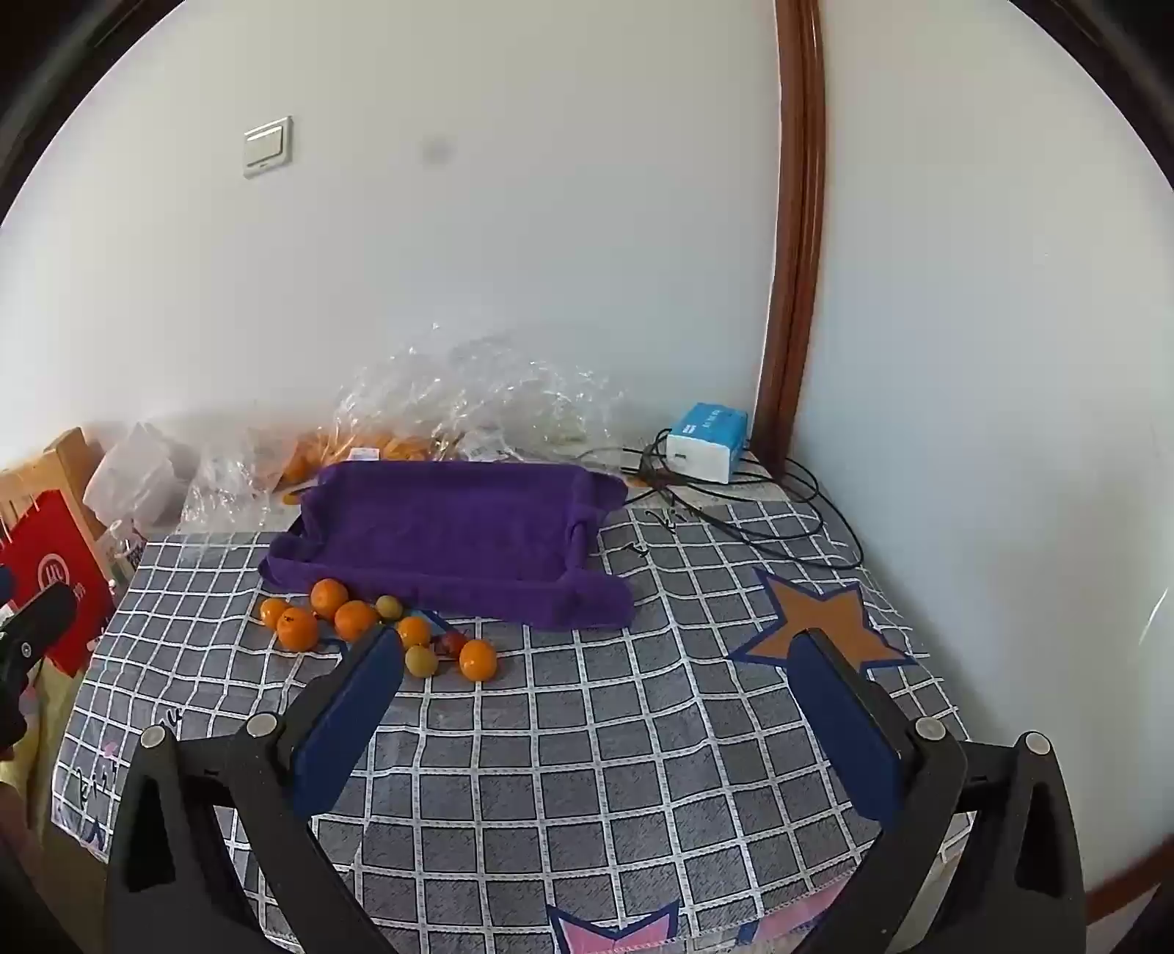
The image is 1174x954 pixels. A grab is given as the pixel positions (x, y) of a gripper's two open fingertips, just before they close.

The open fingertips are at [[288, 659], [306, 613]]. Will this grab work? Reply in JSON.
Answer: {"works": true}

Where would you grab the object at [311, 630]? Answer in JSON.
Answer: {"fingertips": [[277, 639], [325, 639]]}

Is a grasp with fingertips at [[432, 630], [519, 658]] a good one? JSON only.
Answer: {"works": false, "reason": "blocked"}

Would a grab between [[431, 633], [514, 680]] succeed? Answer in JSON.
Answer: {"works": false, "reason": "blocked"}

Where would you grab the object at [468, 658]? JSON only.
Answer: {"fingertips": [[449, 624], [493, 693]]}

